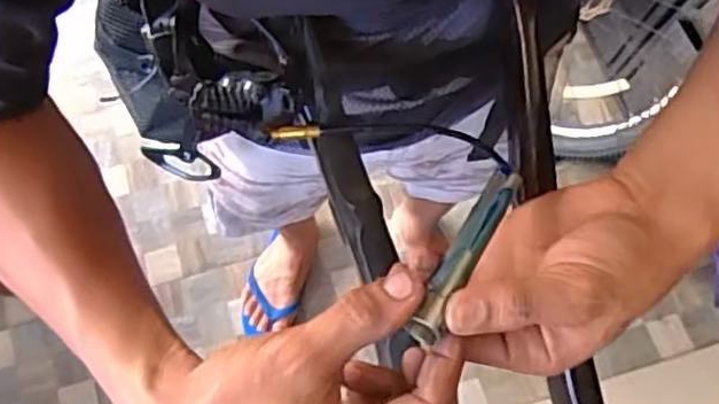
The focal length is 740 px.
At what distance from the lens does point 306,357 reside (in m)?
0.32

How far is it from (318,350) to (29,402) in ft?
3.85

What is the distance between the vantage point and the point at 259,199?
75.1 cm

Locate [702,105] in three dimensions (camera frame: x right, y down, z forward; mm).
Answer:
(174, -50, 391)

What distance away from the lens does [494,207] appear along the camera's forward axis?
1.203 ft

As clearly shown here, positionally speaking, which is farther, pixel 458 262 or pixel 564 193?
pixel 564 193

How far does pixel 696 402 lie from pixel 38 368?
1.22 metres

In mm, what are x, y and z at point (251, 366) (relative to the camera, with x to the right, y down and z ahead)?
(-48, 72, 325)

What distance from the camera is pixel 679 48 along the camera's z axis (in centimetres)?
132.1

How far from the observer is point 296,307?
1358mm

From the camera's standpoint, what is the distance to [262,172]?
70.2cm

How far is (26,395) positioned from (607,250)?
123.9 cm

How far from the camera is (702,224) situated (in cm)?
36.7

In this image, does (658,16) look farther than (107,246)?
Yes

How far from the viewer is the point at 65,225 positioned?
377 millimetres

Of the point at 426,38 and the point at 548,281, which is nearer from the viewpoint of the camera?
the point at 548,281

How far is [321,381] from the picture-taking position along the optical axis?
12.70 inches

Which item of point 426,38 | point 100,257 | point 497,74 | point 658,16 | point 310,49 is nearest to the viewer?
point 100,257

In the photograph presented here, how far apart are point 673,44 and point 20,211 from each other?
123.9cm

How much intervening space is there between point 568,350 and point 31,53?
302 mm

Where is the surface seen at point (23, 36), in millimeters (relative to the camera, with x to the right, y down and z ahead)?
(-162, -80, 342)

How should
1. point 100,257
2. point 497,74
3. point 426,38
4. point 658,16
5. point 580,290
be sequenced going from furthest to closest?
point 658,16, point 497,74, point 426,38, point 100,257, point 580,290

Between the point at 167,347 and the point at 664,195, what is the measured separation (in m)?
0.25
